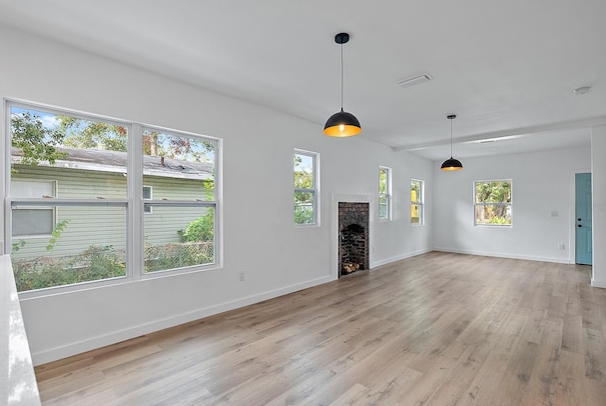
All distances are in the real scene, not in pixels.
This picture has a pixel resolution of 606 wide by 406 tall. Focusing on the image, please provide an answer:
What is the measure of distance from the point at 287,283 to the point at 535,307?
3.45 m

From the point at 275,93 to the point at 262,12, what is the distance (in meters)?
1.64

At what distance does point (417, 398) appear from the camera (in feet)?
7.14

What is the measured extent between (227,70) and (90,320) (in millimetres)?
2799

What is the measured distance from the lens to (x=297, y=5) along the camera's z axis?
2.30m

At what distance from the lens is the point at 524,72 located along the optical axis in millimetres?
3342

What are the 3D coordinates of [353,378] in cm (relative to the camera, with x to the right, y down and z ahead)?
(40, 137, 243)

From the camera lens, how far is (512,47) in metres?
2.84

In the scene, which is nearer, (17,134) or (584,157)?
(17,134)

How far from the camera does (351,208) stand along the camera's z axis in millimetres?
6267

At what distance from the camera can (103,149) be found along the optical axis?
3.19 meters

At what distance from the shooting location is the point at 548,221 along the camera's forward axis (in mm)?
7584

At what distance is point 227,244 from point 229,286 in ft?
1.80

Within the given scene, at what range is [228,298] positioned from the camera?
407 centimetres

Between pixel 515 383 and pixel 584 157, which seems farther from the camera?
pixel 584 157

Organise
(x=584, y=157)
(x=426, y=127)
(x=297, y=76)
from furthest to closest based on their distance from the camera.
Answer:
1. (x=584, y=157)
2. (x=426, y=127)
3. (x=297, y=76)

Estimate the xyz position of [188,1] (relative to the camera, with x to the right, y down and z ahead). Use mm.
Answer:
(-816, -1431, 2271)

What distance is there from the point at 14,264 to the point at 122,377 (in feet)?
4.41

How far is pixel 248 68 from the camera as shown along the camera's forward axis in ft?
10.9

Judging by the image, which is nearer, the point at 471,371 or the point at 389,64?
the point at 471,371

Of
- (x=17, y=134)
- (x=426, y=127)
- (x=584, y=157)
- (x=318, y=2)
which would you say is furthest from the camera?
(x=584, y=157)

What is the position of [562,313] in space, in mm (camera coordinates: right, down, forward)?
(3300, 1404, 3934)

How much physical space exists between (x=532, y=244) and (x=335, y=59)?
759 centimetres
